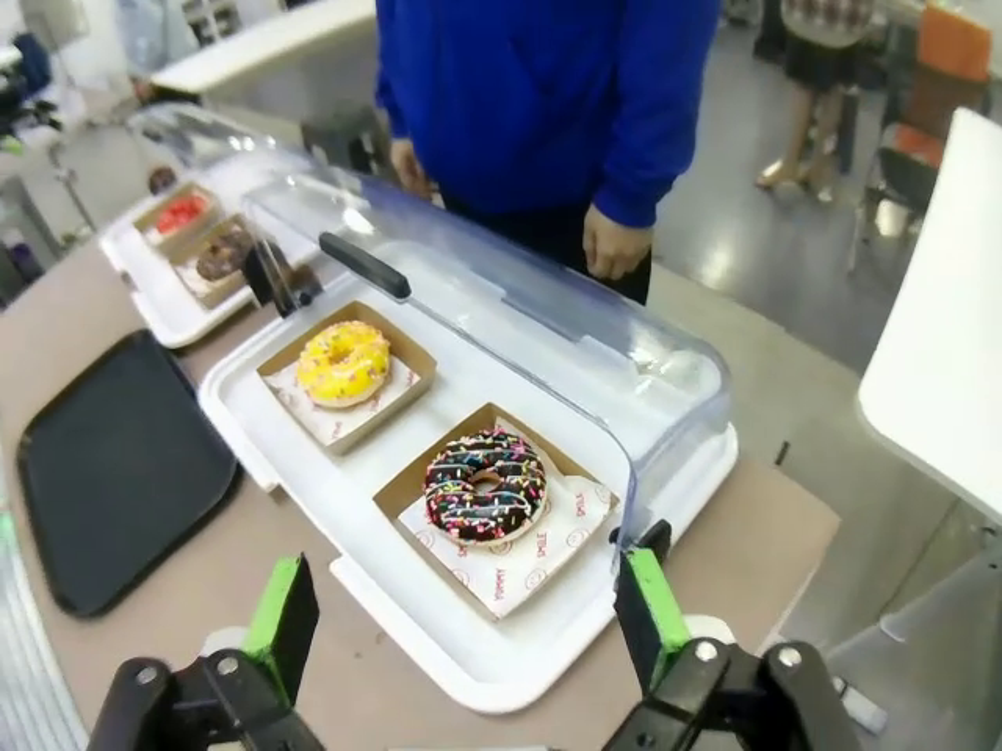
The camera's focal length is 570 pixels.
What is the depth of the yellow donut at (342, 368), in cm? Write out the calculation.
Actual size ~ 9.1 cm
Edges: (310, 398), (378, 330)
Size in the image = sqrt((378 - 310)**2 + (398 - 330)**2) = 96 px
Distance = focal length * actual size / size in the image = 570 * 9.1 / 96 = 54.0 cm
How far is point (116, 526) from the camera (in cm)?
46.9
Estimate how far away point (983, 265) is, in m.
0.584
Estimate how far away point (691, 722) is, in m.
0.073
